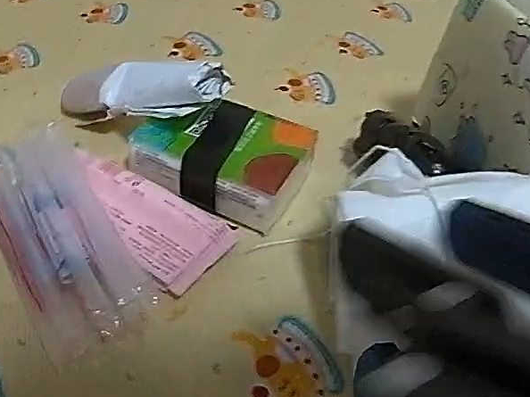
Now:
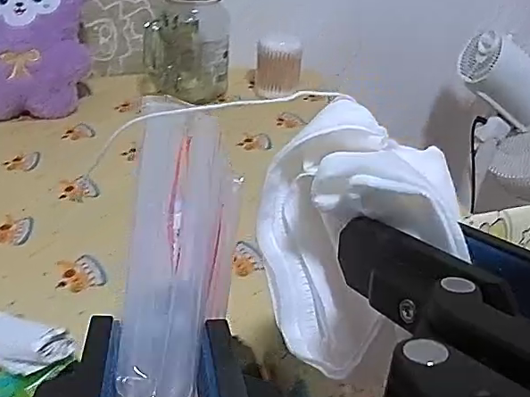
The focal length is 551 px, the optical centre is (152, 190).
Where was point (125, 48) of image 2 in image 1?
out of view
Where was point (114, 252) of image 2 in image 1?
[223, 30]
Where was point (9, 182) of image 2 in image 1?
out of view
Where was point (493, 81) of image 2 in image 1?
out of view
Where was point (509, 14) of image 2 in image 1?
out of view
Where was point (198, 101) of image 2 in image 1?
out of view
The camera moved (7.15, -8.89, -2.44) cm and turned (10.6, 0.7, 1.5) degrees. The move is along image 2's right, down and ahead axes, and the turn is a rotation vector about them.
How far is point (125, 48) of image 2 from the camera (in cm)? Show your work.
In image 1: out of view, so can't triangulate
Depth ~ 71.7 cm
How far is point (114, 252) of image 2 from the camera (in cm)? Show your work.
In image 1: (223, 30)
Lens distortion: too large to triangulate
Depth ~ 41.1 cm
